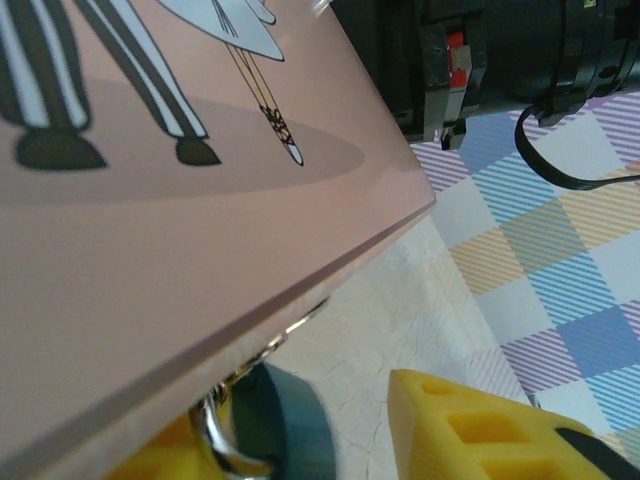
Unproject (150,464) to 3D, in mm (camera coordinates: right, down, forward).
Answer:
(-24, 32, 56)

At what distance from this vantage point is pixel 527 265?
0.597m

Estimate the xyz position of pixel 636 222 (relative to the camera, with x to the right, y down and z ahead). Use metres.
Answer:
(0.443, -0.026, 0.534)

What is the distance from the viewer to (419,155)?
0.641 meters

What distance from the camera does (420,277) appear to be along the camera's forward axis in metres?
0.400

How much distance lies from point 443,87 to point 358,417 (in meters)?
0.156

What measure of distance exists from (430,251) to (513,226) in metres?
0.199

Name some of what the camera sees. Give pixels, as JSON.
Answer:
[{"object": "pink tin", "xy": [150, 249]}, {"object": "teal padlock", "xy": [290, 425]}]

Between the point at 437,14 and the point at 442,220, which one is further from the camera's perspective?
the point at 442,220

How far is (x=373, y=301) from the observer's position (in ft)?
0.908

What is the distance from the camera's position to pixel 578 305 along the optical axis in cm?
57.6

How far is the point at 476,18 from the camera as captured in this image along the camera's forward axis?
0.137 meters

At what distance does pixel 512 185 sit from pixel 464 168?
75mm

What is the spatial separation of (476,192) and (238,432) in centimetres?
60.7

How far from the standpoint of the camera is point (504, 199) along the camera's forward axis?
598 mm

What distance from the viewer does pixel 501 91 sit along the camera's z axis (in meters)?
0.163
